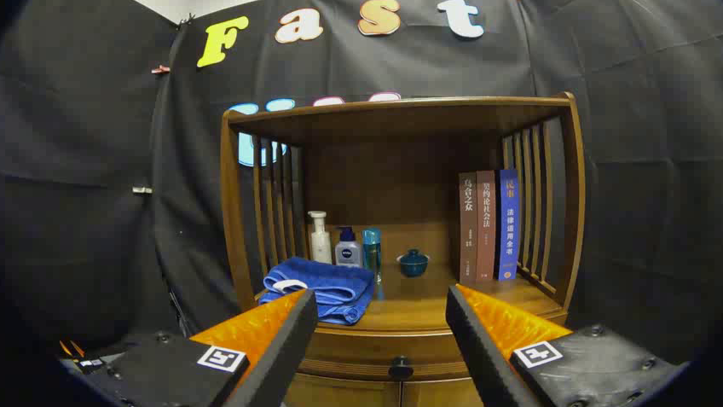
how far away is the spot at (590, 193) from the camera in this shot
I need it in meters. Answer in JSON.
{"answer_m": 0.755}
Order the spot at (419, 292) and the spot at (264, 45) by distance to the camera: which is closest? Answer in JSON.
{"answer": "spot at (419, 292)"}
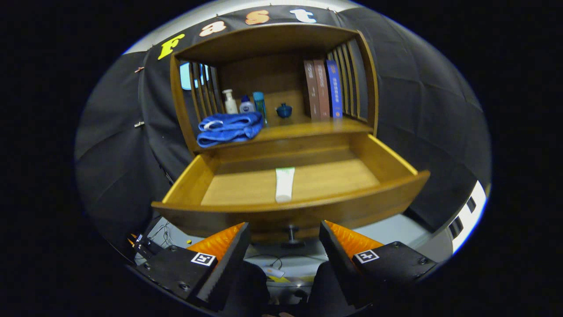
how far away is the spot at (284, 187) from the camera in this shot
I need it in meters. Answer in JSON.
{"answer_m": 0.362}
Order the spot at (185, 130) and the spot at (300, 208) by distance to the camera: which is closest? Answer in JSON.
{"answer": "spot at (300, 208)"}
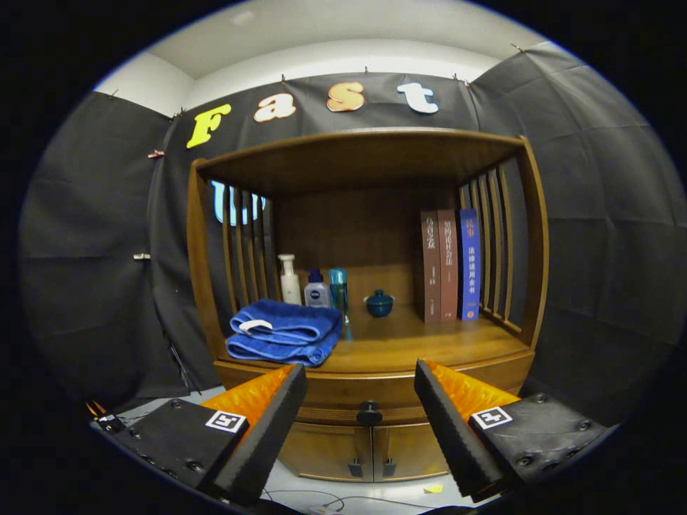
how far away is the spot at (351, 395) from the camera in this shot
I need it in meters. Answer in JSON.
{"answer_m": 0.288}
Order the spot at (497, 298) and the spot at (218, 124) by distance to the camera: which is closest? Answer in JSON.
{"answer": "spot at (497, 298)"}
